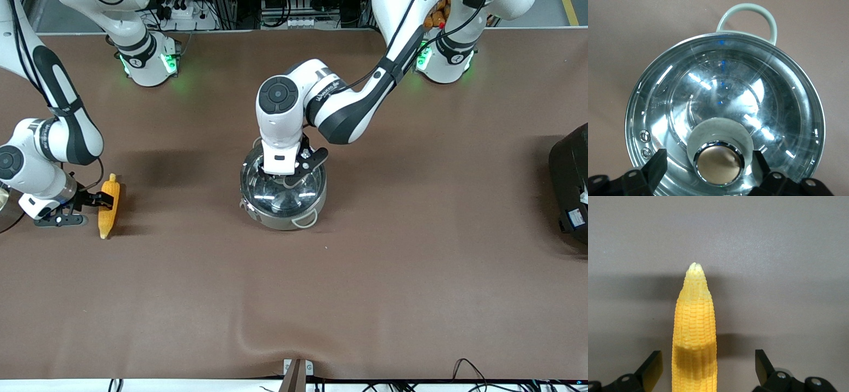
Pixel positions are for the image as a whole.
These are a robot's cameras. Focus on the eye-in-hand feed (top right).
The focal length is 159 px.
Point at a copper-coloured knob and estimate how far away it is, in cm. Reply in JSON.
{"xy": [719, 162], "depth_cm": 14.1}
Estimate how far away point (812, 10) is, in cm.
28.2
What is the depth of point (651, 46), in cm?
30.6
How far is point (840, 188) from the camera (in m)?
0.35
